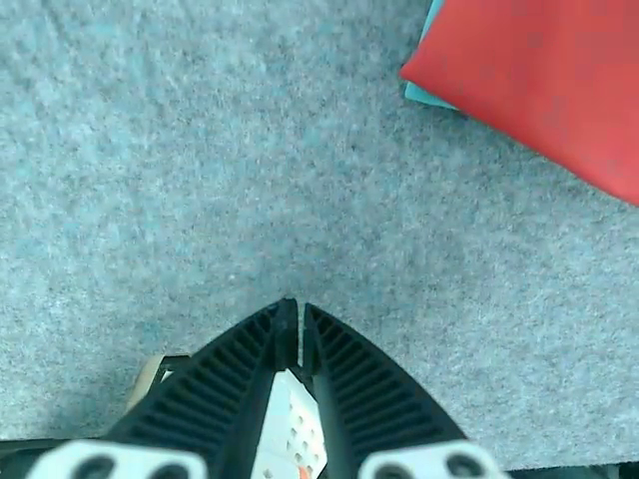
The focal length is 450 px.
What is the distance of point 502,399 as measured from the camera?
255 mm

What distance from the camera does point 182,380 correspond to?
0.10 m

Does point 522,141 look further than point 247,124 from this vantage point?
No

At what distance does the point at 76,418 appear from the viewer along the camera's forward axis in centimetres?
25.6

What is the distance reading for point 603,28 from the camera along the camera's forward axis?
0.509 ft

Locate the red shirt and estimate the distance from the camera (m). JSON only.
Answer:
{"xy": [538, 80], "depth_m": 0.163}

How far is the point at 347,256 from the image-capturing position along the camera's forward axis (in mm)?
223

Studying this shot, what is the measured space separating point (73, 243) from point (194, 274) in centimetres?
5.9

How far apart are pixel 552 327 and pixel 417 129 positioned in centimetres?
13.0

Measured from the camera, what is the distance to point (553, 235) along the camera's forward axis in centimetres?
22.0

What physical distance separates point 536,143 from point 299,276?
0.12 m

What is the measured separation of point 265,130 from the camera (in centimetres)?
20.0

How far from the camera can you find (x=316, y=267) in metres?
0.22

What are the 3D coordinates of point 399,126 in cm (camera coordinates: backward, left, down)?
(-20.0, -3.1, -5.1)

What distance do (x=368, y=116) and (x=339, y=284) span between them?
0.08 m

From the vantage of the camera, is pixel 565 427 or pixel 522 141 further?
pixel 565 427

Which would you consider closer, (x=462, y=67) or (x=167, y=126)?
(x=462, y=67)

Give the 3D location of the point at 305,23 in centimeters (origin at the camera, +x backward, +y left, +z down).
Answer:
(-18.5, 1.0, -8.9)
